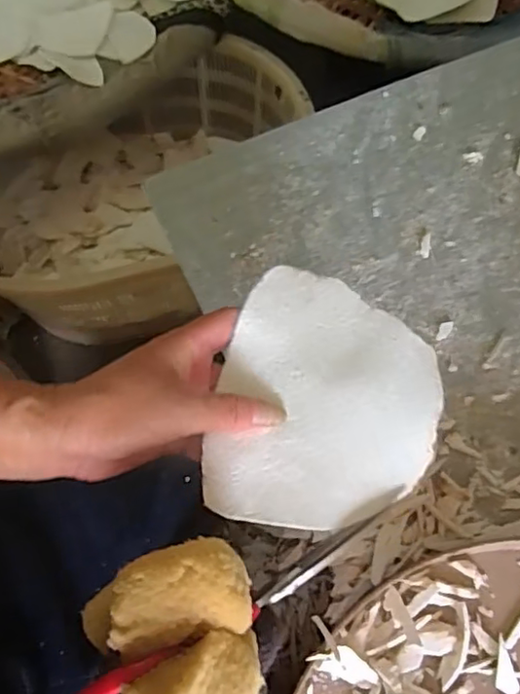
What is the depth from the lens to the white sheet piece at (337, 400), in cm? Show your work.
Edge pixels: (312, 272), (312, 533)
Physical size across the view: about 14.4 cm
Size in the image = 533 - 272 = 261 px
Focal length: about 600 px
Distance from the camera = focal length * physical size / size in the image = 600 * 14.4 / 261 = 33.1 cm
